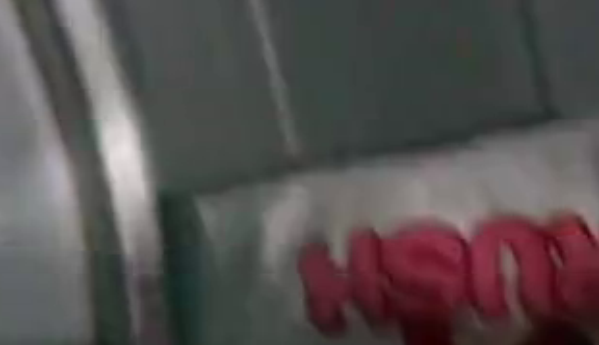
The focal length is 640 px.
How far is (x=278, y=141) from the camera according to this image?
0.202 metres

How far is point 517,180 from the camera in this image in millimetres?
188

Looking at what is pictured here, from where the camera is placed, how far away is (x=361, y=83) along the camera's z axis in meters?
0.201

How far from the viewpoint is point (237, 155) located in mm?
201

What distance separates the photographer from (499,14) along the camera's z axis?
20.0 centimetres

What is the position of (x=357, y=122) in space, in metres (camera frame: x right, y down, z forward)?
(0.019, -0.016, 0.201)

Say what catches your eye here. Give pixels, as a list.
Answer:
- clothes [438, 315]

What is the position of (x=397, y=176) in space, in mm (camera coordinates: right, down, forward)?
(30, 1, 190)

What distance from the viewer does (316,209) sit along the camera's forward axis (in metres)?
0.190

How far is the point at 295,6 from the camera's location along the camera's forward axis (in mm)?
201

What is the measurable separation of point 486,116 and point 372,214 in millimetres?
53

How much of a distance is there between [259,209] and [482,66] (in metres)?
0.085

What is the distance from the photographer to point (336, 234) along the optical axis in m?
0.187

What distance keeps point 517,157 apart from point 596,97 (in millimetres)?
40
